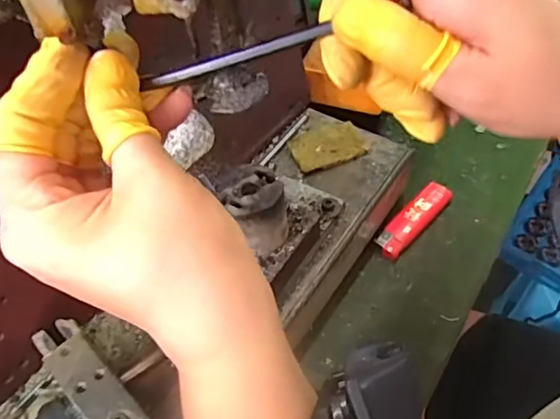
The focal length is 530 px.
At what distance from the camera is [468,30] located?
18.1cm

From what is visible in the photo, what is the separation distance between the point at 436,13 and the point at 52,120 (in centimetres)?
14.0

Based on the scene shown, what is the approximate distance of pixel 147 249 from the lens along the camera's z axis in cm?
18.4

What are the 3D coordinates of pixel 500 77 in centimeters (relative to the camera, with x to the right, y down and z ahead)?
(7.8, -4.7, 17.8)

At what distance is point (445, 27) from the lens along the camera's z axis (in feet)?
0.602

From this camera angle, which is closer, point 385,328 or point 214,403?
point 214,403

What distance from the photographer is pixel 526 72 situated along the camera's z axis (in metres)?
0.179

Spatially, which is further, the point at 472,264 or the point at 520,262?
the point at 520,262

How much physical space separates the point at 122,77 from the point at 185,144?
0.104 metres

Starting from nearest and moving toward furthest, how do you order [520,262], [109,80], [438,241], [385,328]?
1. [109,80]
2. [385,328]
3. [438,241]
4. [520,262]

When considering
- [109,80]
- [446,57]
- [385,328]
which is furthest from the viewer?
[385,328]

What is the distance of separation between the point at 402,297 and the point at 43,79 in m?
0.260

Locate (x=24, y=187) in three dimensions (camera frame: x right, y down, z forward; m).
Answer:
(-0.082, -0.007, 0.185)

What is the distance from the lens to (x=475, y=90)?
0.181 meters

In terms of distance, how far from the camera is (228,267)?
191mm

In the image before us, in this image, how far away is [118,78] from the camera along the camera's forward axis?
0.204 meters

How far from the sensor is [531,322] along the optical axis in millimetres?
577

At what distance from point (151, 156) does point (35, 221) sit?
0.138 feet

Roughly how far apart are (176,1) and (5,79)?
4.09 inches

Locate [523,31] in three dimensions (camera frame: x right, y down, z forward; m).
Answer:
(0.084, -0.061, 0.174)

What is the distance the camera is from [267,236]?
28.5 centimetres

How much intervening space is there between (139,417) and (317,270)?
0.136 metres

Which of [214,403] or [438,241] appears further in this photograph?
[438,241]
